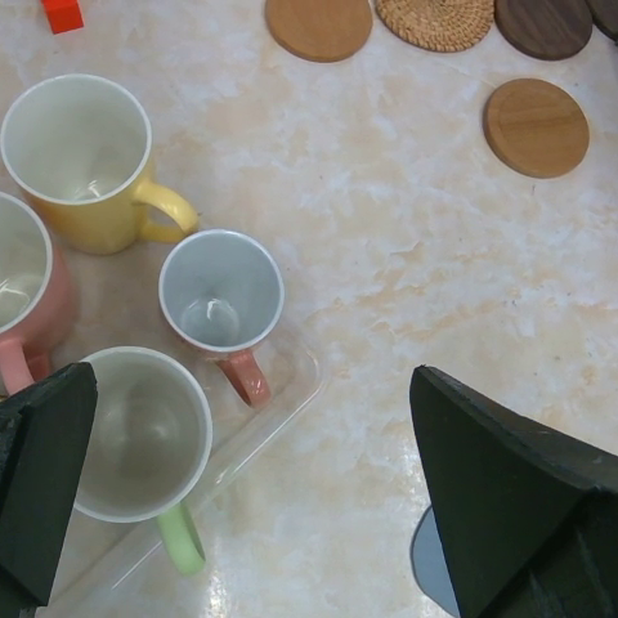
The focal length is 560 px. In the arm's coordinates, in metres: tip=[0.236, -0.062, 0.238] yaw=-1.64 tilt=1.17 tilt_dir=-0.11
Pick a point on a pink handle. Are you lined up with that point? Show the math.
Pink handle: at (241, 370)
Spot straight below the gripper: (213, 441)
Offset right in the image ≈ 0.012 m
Offset up in the image ≈ 0.035 m
Image right, in the arm's axes = (cos(yaw), sin(yaw)) = (cos(-1.64), sin(-1.64)) = (-0.069, -0.998)
Image up, in the arm's axes = (-sin(yaw), cos(yaw)) = (0.998, -0.069)
Move = offset right · image right + offset up · image up = 0.012 · (-0.069, -0.998) + 0.035 · (0.998, -0.069) = (0.034, -0.014) m
New position = tip + move = (0.236, -0.062) + (0.034, -0.014) = (0.270, -0.076) m
Distance to move = √(0.034² + (-0.014)²) = 0.037 m
Lined up (within 0.02 m)? 0.037 ≥ 0.02, so no
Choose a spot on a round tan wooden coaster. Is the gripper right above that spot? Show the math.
Round tan wooden coaster: at (533, 116)
Spot straight below the gripper: (213, 441)
Offset right in the image ≈ 0.256 m
Offset up in the image ≈ 0.263 m
Image right, in the arm's axes = (cos(yaw), sin(yaw)) = (cos(-1.64), sin(-1.64)) = (-0.069, -0.998)
Image up, in the arm's axes = (-sin(yaw), cos(yaw)) = (0.998, -0.069)
Move = offset right · image right + offset up · image up = 0.256 · (-0.069, -0.998) + 0.263 · (0.998, -0.069) = (0.245, -0.274) m
New position = tip + move = (0.236, -0.062) + (0.245, -0.274) = (0.481, -0.336) m
Distance to move = √(0.245² + (-0.274)²) = 0.368 m
Lined up (within 0.02 m)? 0.368 ≥ 0.02, so no
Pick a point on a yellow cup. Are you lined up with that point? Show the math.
Yellow cup: at (74, 129)
Spot straight below the gripper: (213, 441)
Offset right in the image ≈ -0.094 m
Offset up in the image ≈ 0.184 m
Image right, in the arm's axes = (cos(yaw), sin(yaw)) = (cos(-1.64), sin(-1.64)) = (-0.069, -0.998)
Image up, in the arm's axes = (-sin(yaw), cos(yaw)) = (0.998, -0.069)
Move = offset right · image right + offset up · image up = -0.094 · (-0.069, -0.998) + 0.184 · (0.998, -0.069) = (0.190, 0.081) m
New position = tip + move = (0.236, -0.062) + (0.190, 0.081) = (0.426, 0.019) m
Distance to move = √(0.190² + 0.081²) = 0.207 m
Lined up (within 0.02 m)? 0.207 ≥ 0.02, so no
